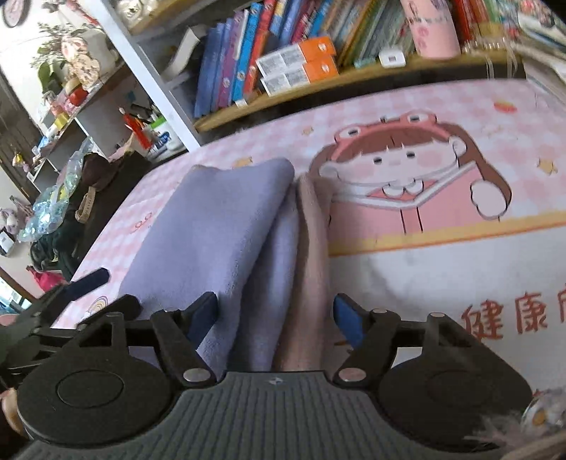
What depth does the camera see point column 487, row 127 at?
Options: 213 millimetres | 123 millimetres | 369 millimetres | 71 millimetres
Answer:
213 millimetres
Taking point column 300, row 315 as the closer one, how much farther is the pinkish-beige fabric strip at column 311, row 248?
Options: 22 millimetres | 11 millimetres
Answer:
22 millimetres
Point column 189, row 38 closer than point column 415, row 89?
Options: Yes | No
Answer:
No
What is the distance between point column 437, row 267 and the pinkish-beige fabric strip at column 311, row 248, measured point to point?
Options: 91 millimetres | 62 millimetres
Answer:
91 millimetres
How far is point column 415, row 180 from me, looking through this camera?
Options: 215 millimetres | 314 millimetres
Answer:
215 millimetres
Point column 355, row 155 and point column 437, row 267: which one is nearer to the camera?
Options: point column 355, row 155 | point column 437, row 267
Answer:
point column 437, row 267
